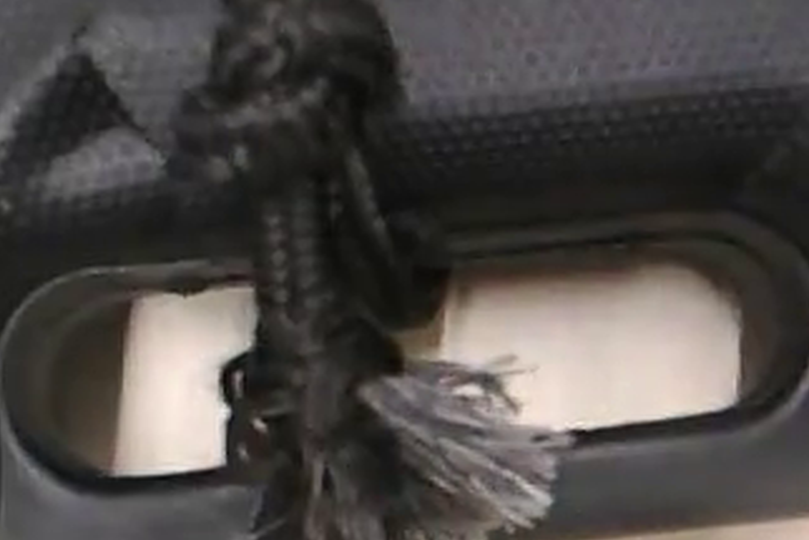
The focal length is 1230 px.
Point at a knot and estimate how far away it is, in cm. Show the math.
Position in the image: (295, 71)
Opposite edges: (213, 53), (357, 125)
Apparent size = √((357 - 213)² + (125 - 53)²) = 161 px
True size ≈ 1.5 cm
Distance = focal length × true size / apparent size = 1230 × 1.5 / 161 = 11.5 cm
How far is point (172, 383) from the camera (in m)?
0.18
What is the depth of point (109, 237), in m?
0.13
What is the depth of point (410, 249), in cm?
12.9
